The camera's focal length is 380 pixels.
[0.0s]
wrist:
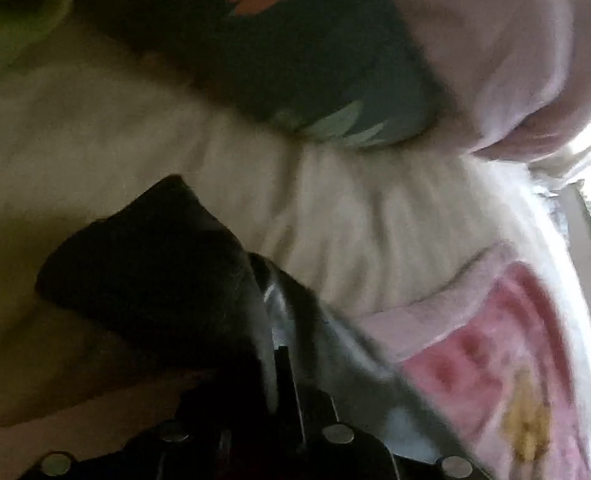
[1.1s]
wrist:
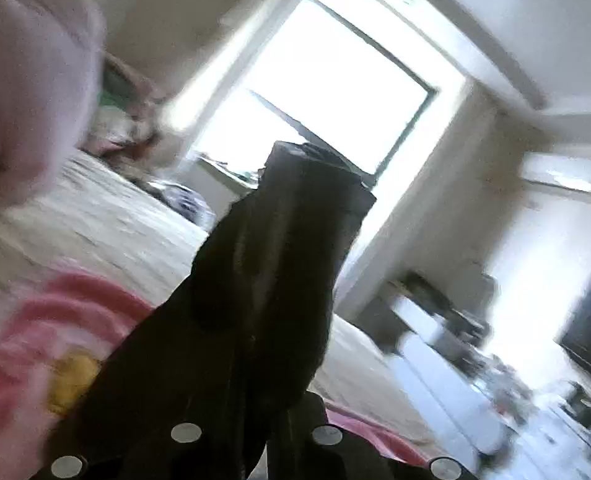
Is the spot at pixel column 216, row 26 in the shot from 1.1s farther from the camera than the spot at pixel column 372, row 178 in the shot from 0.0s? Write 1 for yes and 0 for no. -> 1
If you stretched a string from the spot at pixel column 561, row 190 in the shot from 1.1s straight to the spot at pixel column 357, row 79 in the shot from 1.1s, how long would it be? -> roughly 202.6 centimeters
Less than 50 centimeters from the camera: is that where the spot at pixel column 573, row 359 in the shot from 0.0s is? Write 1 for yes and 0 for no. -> 0
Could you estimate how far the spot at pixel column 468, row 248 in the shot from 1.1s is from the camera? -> roughly 310.2 centimeters
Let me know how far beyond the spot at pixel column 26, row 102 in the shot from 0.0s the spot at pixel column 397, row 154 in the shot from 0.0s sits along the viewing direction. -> roughly 30.4 centimeters
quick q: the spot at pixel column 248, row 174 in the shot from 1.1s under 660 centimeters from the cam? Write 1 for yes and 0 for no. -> 1
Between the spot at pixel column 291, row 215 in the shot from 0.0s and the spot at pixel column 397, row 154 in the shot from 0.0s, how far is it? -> roughly 25.7 centimeters
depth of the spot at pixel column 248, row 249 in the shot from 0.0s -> roughly 23.4 centimeters
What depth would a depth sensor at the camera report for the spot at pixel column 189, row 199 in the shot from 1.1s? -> roughly 248.5 centimeters
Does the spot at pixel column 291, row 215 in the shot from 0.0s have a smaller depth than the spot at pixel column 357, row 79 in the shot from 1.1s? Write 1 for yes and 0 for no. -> 1
